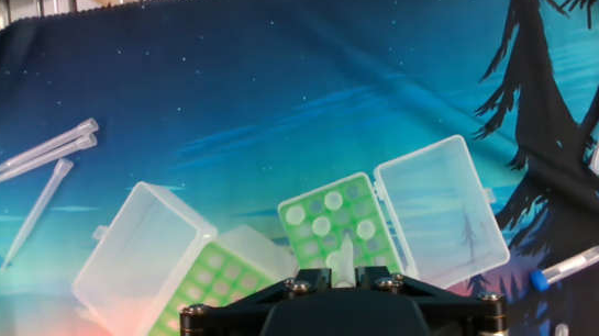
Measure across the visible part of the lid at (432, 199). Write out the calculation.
True size: about 15.6 cm
Edges: (414, 152), (464, 279)
Size in the image = sqrt((464 - 414)^2 + (279 - 152)^2) = 136 px
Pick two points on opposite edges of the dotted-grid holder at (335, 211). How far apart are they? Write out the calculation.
True size: about 8.5 cm
Edges: (295, 254), (383, 220)
Size in the image = sqrt((383 - 295)^2 + (254 - 220)^2) = 94 px
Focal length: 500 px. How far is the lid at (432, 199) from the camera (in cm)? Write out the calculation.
Depth = focal length * true size / size in the image = 500 * 15.6 / 136 = 57.4 cm
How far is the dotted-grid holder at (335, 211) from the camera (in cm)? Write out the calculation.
Depth = focal length * true size / size in the image = 500 * 8.5 / 94 = 45.2 cm
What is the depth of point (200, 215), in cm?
58.0
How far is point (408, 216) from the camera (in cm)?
57.6
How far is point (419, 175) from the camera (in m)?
0.576
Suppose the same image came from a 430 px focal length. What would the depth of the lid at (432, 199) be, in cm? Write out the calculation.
Depth = focal length * true size / size in the image = 430 * 15.6 / 136 = 49.3 cm
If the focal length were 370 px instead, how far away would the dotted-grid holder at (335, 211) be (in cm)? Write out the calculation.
Depth = focal length * true size / size in the image = 370 * 8.5 / 94 = 33.5 cm
